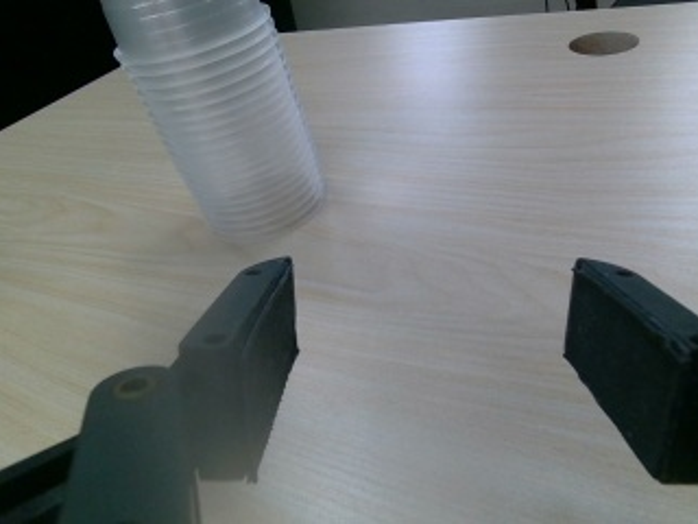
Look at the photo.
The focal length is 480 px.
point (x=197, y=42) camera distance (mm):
193
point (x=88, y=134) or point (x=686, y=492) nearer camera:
point (x=686, y=492)
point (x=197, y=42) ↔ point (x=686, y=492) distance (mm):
224
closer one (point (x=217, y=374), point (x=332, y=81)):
point (x=217, y=374)
